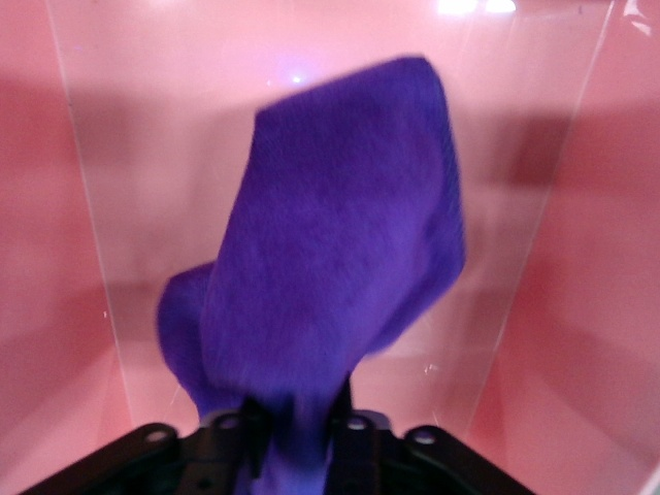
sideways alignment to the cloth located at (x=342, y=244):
Right 1.4 centimetres.
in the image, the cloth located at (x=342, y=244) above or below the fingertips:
Above.
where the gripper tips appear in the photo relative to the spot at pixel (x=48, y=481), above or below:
Above.
